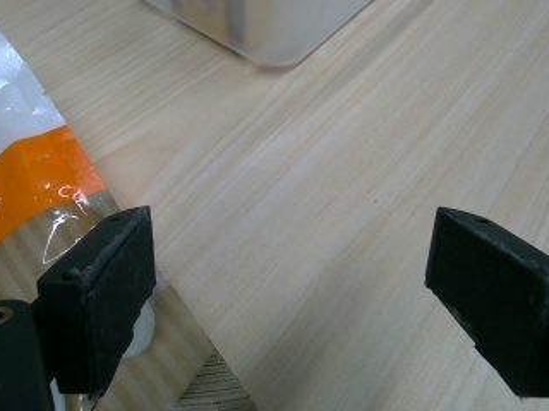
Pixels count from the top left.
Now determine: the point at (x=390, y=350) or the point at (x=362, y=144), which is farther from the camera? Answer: the point at (x=362, y=144)
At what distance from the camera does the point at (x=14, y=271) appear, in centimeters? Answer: 12.2 centimeters
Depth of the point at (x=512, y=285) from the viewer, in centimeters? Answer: 7.2 centimeters
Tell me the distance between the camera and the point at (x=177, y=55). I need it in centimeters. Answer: 21.3 centimeters
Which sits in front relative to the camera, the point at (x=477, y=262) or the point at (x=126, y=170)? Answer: the point at (x=477, y=262)
